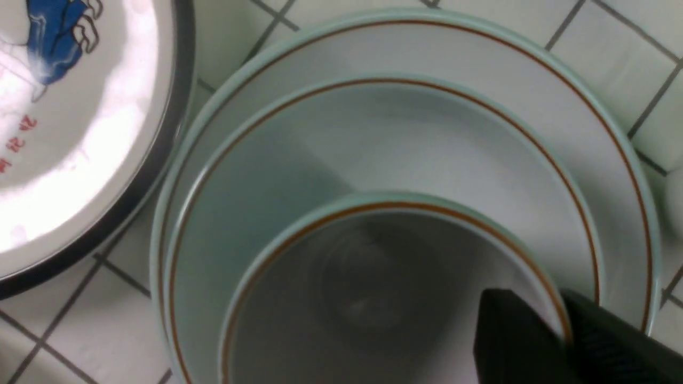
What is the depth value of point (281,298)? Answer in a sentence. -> It's roughly 17.9 cm from the lens.
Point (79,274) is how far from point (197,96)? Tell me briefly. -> Close to 9.0 cm.
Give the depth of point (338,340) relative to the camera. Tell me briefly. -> Close to 19.0 cm.
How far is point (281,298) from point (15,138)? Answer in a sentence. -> I get 13.2 cm.
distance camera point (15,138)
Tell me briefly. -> Maybe 20.2 cm.
